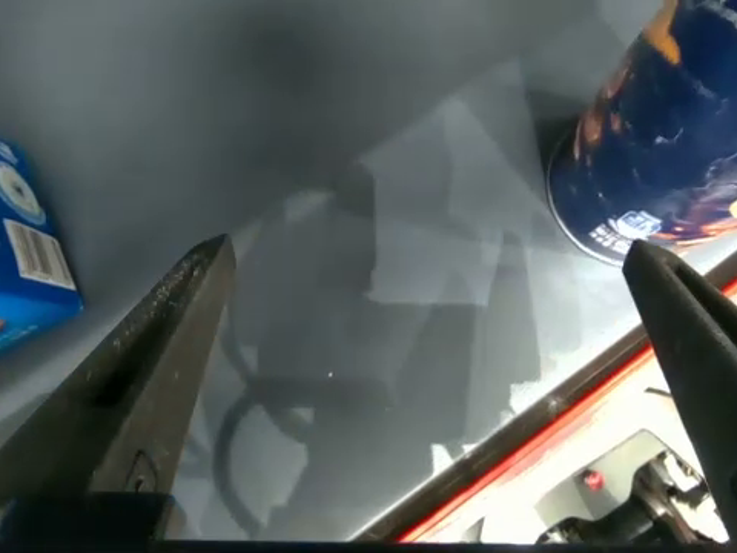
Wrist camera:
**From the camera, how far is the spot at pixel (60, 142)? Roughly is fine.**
around 217 mm

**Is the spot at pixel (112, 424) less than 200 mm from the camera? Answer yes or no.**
yes

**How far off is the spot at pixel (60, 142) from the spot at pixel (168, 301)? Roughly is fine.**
around 159 mm

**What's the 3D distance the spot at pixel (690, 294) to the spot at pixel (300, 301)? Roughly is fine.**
around 142 mm

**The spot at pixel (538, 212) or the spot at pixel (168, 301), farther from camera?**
the spot at pixel (538, 212)

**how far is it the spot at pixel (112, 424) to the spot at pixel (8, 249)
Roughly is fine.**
around 129 mm

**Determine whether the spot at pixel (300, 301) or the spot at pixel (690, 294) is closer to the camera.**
the spot at pixel (690, 294)

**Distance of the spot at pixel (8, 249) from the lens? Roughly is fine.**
around 172 mm

